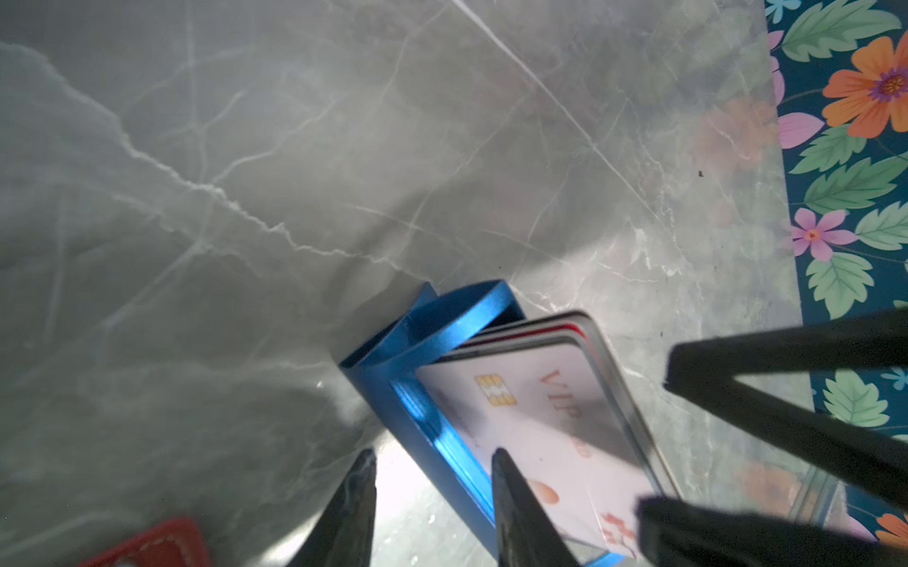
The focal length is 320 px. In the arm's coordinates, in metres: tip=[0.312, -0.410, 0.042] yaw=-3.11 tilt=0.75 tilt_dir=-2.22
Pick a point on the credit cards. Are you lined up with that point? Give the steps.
Credit cards: pixel (541, 416)
Spot straight below the gripper: (434, 455)
Gap right in the image ≈ 0.018 m
Gap up in the image ≈ 0.015 m
Image right, in the arm's axes = (cos(yaw), sin(yaw)) = (cos(-3.11), sin(-3.11)) = (-1.000, -0.032)
Image up, in the arm's axes = (-sin(yaw), cos(yaw)) = (0.032, -1.000)
Move = gap right · image right + gap up · image up = 0.018 · (-1.000, -0.032) + 0.015 · (0.032, -1.000) = (-0.018, -0.016) m
Goal = tip + move = (0.312, -0.410) + (-0.018, -0.016) = (0.294, -0.426) m
Distance to move = √((-0.018)² + (-0.016)²) = 0.024 m
Lined up (within 0.02 m)? 0.024 ≥ 0.02, so no
